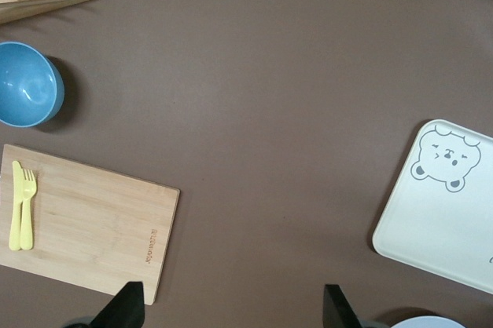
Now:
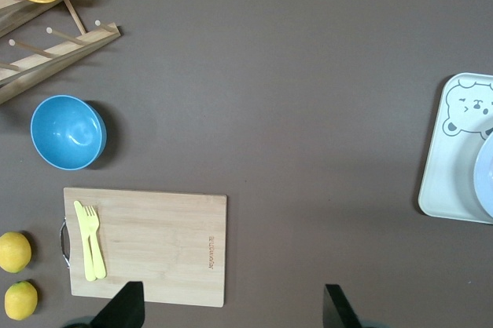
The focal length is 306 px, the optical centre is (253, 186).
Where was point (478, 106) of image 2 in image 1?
[448, 156]
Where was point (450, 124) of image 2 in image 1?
[419, 167]
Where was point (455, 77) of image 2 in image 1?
[433, 122]
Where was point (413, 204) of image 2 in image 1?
[367, 239]
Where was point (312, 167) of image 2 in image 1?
[274, 180]
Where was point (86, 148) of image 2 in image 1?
[39, 107]
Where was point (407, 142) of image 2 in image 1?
[374, 176]
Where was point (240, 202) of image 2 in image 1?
[192, 200]
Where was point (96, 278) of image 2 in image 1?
[20, 248]
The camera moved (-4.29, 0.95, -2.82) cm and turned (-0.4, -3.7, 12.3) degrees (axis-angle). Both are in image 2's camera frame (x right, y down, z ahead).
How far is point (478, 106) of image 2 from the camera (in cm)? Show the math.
Match in image 1: (448, 156)
Lens distortion: small
With the camera's turn undone = (448, 156) rotated by (0.4, 3.7, -12.3) degrees = (465, 108)
Disparity in x = 465 − 478 = -13 px
Pixels from centre = 465 − 253 = 212 px
Depth = (focal length × move right − pixels from centre × move ahead) ÷ disparity = (306 × (-4.29) − 212 × (-2.82)) ÷ (-13) = (-1312.74 − (-597.84)) ÷ (-13) = -714.9 ÷ (-13) = 55.0 cm
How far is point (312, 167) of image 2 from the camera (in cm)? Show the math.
Match in image 1: (274, 180)
Lens distortion: small
With the camera's turn undone = (274, 180) rotated by (0.4, 3.7, -12.3) degrees = (292, 171)
Disparity in x = 292 − 312 = -20 px
Pixels from centre = 292 − 253 = 39 px
Depth = (focal length × move right − pixels from centre × move ahead) ÷ disparity = (306 × (-4.29) − 39 × (-2.82)) ÷ (-20) = (-1312.74 − (-109.98)) ÷ (-20) = -1202.76 ÷ (-20) = 60.1 cm
